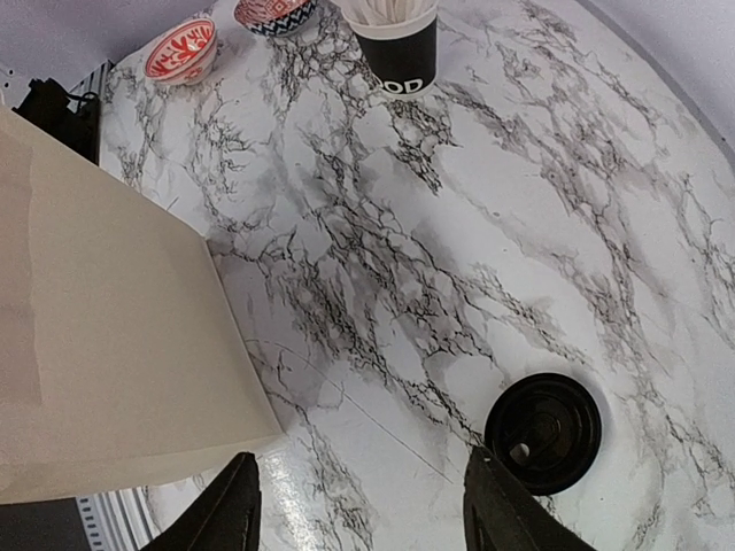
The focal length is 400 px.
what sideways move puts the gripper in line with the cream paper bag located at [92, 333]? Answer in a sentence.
Compared with the fingertips, the cream paper bag located at [92, 333] sits off to the side by 135 mm to the left.
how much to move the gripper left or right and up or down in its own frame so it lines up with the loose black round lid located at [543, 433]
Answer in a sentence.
In the gripper frame, pointing the fingers straight at the loose black round lid located at [543, 433] calls for a shift of 138 mm to the right and 133 mm down.
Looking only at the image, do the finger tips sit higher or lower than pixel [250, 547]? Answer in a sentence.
In the image, the finger tips appear higher than pixel [250, 547].
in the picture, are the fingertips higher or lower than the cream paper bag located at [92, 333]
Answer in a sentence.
The fingertips are lower in the picture.
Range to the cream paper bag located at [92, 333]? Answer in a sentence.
In camera coordinates, the cream paper bag located at [92, 333] has a depth of 168 mm.
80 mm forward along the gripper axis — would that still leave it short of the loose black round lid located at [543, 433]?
yes
